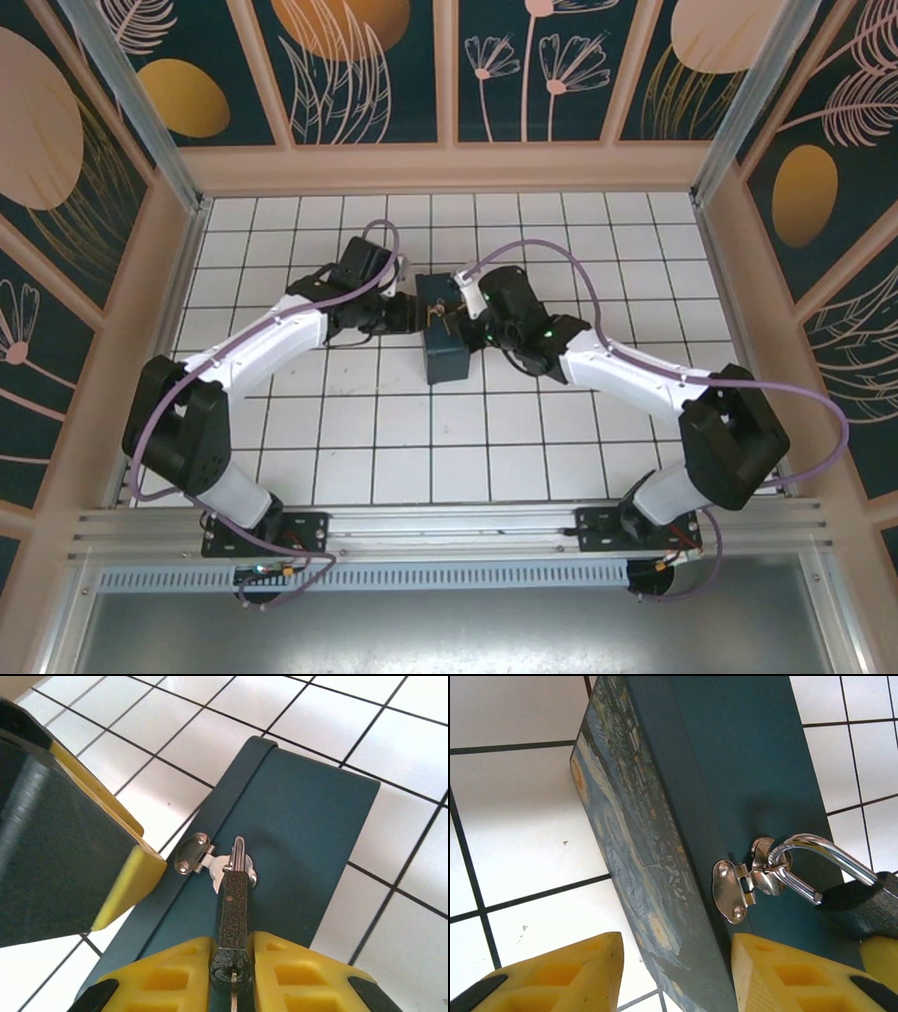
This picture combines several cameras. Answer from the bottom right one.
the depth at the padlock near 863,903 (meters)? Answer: 0.085 meters
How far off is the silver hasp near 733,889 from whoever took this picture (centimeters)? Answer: 9.3 centimeters
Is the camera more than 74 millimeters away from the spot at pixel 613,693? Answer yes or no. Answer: Yes
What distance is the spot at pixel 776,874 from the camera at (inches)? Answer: 3.9 inches
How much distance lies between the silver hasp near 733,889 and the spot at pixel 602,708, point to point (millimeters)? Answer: 82 millimeters
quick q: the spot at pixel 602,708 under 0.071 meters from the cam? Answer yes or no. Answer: No
